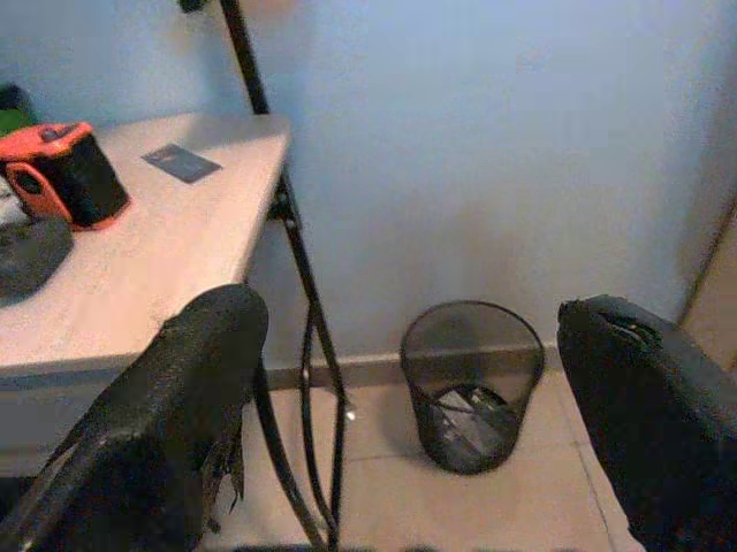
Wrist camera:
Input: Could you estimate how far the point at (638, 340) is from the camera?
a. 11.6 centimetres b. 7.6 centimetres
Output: b. 7.6 centimetres
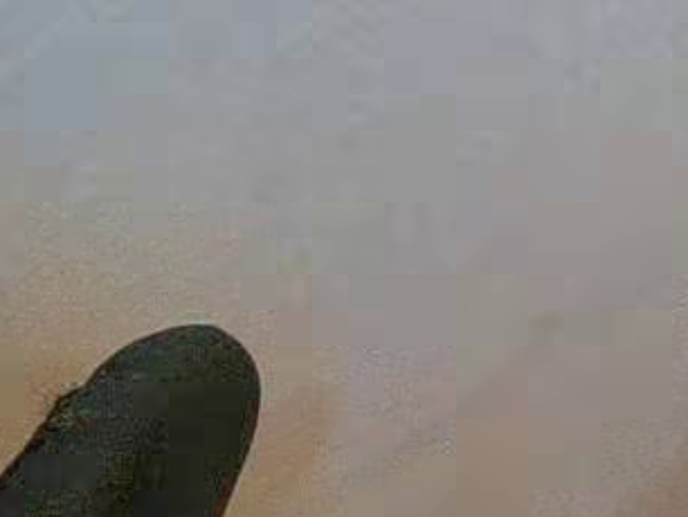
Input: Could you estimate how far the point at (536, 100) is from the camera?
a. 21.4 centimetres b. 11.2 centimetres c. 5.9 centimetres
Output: a. 21.4 centimetres
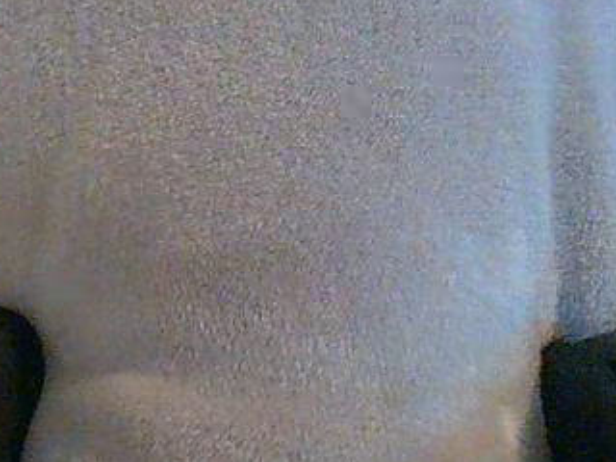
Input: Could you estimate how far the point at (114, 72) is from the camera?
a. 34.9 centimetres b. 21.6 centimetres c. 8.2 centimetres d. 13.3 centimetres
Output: c. 8.2 centimetres
